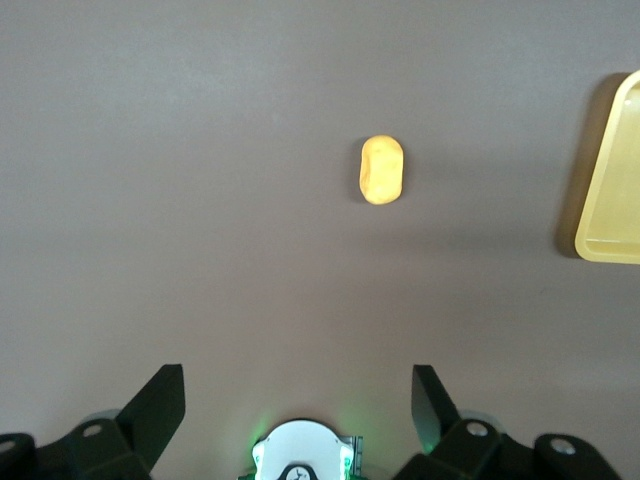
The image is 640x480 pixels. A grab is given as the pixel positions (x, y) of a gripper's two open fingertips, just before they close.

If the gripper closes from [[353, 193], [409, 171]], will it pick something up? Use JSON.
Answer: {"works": true}

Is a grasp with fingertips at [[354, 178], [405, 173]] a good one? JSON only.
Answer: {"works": true}

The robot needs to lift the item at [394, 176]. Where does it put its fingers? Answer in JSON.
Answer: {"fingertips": [[353, 169], [407, 170]]}

